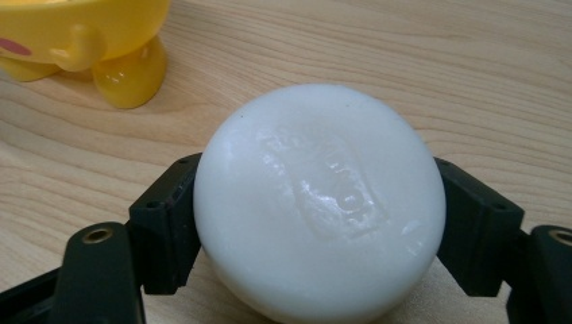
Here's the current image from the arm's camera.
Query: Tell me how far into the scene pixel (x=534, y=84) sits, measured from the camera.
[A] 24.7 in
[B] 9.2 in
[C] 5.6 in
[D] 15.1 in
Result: [C]
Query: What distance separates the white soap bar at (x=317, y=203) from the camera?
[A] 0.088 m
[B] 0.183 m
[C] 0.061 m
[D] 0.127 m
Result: [C]
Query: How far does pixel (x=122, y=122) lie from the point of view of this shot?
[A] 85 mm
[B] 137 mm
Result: [B]
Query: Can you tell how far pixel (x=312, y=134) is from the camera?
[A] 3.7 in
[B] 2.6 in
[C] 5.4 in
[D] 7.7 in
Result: [B]
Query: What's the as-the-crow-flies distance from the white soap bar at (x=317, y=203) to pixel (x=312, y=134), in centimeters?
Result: 1.6 cm
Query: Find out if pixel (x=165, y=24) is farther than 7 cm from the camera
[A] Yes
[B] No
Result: [A]
